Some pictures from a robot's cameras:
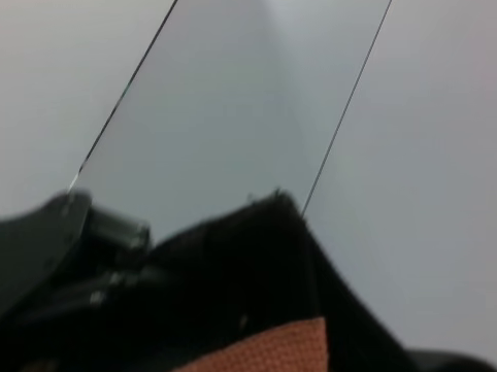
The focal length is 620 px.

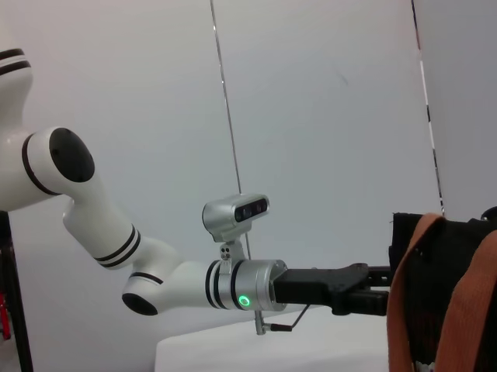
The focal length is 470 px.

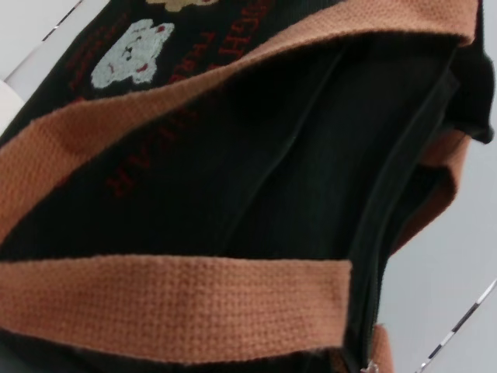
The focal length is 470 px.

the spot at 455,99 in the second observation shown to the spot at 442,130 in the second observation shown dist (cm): 7.3
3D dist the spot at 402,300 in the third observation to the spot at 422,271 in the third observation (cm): 3.8
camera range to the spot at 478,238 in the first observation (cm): 64.7
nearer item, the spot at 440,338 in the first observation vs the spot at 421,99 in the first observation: spot at 440,338 in the first observation
